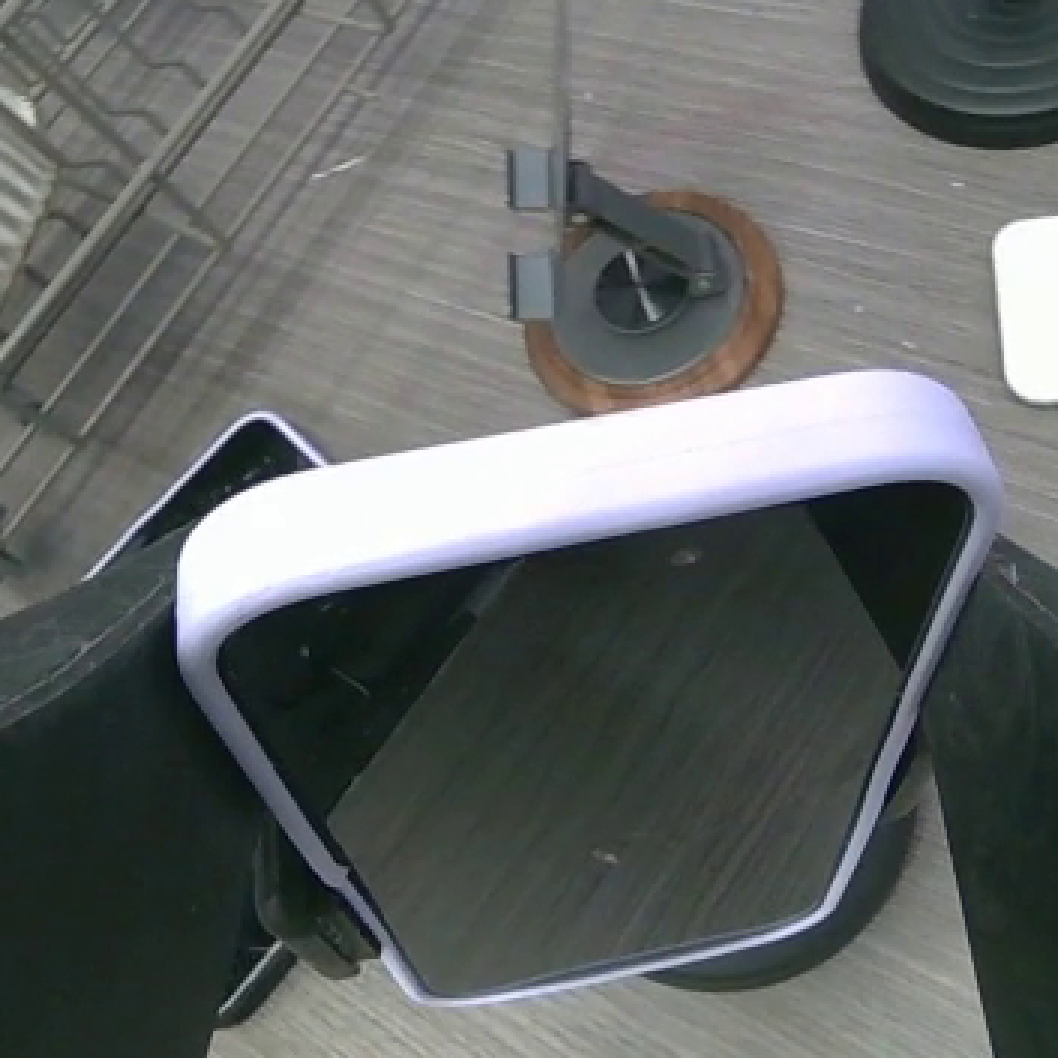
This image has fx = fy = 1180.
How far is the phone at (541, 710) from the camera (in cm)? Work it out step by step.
Actual size ≈ 7.1 cm
Edges: (245, 766), (946, 634)
Apparent size = √((946 - 245)² + (766 - 634)²) = 713 px
Depth = focal length × actual size / apparent size = 1180 × 7.1 / 713 = 11.8 cm
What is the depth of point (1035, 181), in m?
0.39
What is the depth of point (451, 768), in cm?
12.2
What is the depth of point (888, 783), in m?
0.15
